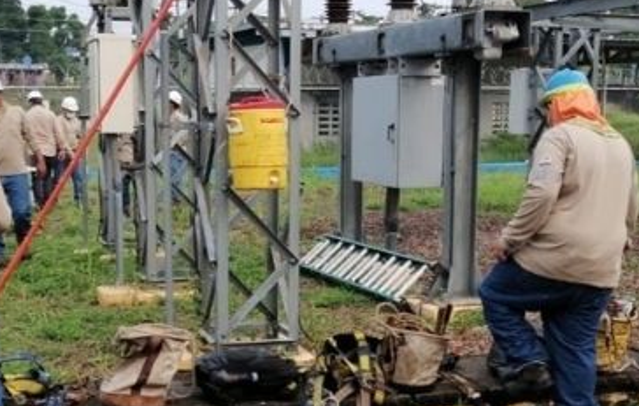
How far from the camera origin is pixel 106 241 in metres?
13.4

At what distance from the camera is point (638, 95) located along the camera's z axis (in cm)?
3820

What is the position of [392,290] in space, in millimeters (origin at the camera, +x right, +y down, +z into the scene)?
(702, 845, 10275)

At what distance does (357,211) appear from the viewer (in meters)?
12.3

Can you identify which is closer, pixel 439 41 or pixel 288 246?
pixel 288 246

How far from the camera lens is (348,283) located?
36.4 feet

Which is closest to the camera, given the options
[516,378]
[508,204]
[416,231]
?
[516,378]

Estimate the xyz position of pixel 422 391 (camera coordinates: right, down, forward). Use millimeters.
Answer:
(597, 1092, 6187)

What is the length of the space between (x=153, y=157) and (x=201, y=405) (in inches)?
150

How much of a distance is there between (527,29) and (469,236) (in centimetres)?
197

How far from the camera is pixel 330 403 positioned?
5894 millimetres

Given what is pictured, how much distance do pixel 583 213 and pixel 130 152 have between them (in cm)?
652

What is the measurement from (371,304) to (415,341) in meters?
4.17

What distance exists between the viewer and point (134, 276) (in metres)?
11.3

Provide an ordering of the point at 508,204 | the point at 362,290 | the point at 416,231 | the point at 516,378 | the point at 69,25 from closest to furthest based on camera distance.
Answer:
the point at 516,378, the point at 362,290, the point at 416,231, the point at 508,204, the point at 69,25

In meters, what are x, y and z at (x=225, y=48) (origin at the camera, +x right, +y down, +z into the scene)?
(-0.58, -0.95, 6.65)

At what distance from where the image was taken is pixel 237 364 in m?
6.05

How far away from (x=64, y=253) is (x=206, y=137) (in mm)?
6516

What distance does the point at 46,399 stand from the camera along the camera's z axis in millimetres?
5781

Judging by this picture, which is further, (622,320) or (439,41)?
(439,41)

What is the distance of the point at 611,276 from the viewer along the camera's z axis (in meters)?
5.77

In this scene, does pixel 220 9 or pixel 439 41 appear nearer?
pixel 220 9

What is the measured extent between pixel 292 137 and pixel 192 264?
3.52m
